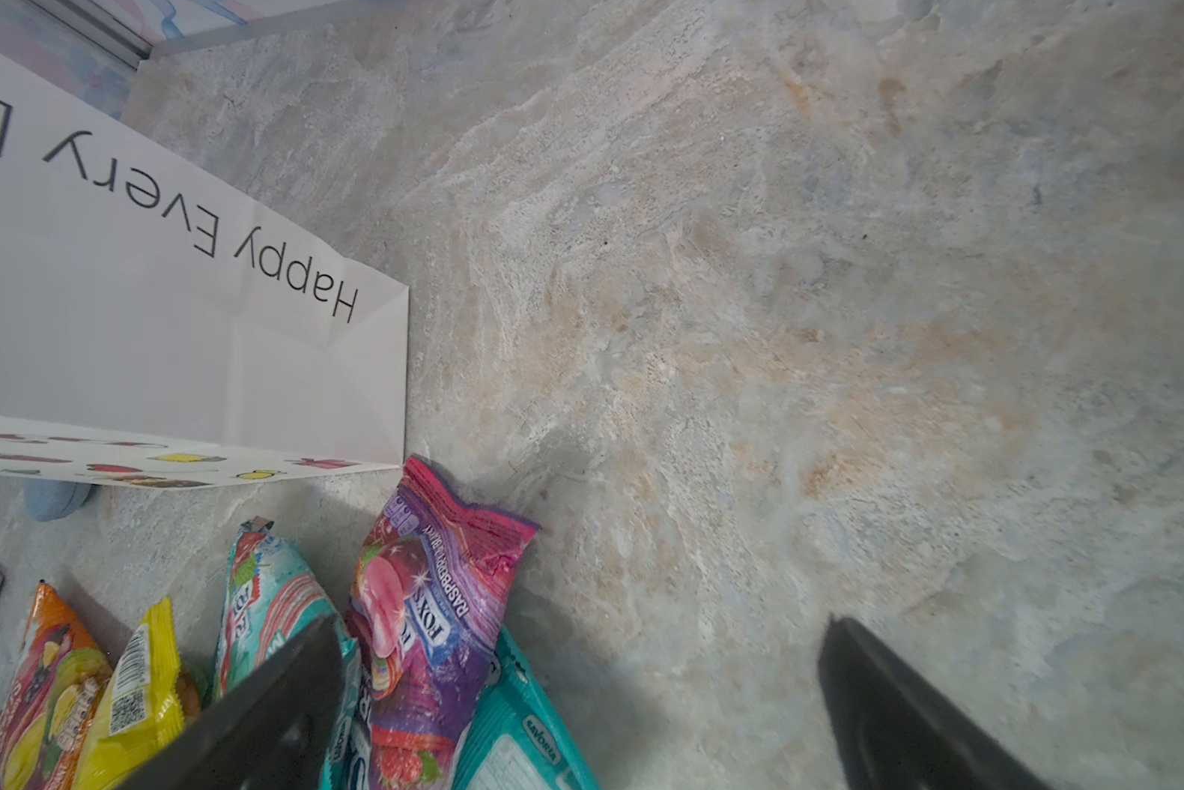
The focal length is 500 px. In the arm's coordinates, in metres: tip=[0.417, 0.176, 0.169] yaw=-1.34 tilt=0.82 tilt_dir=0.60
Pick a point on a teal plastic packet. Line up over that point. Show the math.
Teal plastic packet: pixel (520, 763)
Where the gripper would land: (712, 575)
Gap right in the image ≈ -0.081 m
Gap up in the image ≈ -0.071 m
Image right, in the arm's axes = (cos(yaw), sin(yaw)) = (cos(-1.34), sin(-1.34)) = (0.229, -0.973)
Image up, in the arm's axes = (-sin(yaw), cos(yaw)) = (0.973, 0.229)
Move = gap right × image right + gap up × image up = -0.081 × (0.229, -0.973) + (-0.071) × (0.973, 0.229) = (-0.088, 0.063) m
Goal = tip + move = (0.417, 0.176) + (-0.088, 0.063) = (0.329, 0.239) m
Length of the move = √((-0.088)² + 0.063²) = 0.108 m
Lined up before moving (within 0.02 m)? 0.108 ≥ 0.02, so no
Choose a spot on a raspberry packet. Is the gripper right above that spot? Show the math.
Raspberry packet: pixel (445, 548)
Where the gripper would land: (712, 575)
Gap right in the image ≈ -0.112 m
Gap up in the image ≈ 0.010 m
Image right, in the arm's axes = (cos(yaw), sin(yaw)) = (cos(-1.34), sin(-1.34)) = (0.229, -0.973)
Image up, in the arm's axes = (-sin(yaw), cos(yaw)) = (0.973, 0.229)
Move = gap right × image right + gap up × image up = -0.112 × (0.229, -0.973) + 0.010 × (0.973, 0.229) = (-0.016, 0.111) m
Goal = tip + move = (0.417, 0.176) + (-0.016, 0.111) = (0.401, 0.287) m
Length of the move = √((-0.016)² + 0.111²) = 0.112 m
Lined up (within 0.02 m)? 0.112 ≥ 0.02, so no
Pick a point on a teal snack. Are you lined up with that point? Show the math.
Teal snack: pixel (275, 600)
Where the gripper would land: (712, 575)
Gap right in the image ≈ -0.218 m
Gap up in the image ≈ -0.017 m
Image right, in the arm's axes = (cos(yaw), sin(yaw)) = (cos(-1.34), sin(-1.34)) = (0.229, -0.973)
Image up, in the arm's axes = (-sin(yaw), cos(yaw)) = (0.973, 0.229)
Move = gap right × image right + gap up × image up = -0.218 × (0.229, -0.973) + (-0.017) × (0.973, 0.229) = (-0.066, 0.208) m
Goal = tip + move = (0.417, 0.176) + (-0.066, 0.208) = (0.351, 0.384) m
Length of the move = √((-0.066)² + 0.208²) = 0.218 m
Lined up (within 0.02 m)? 0.218 ≥ 0.02, so no
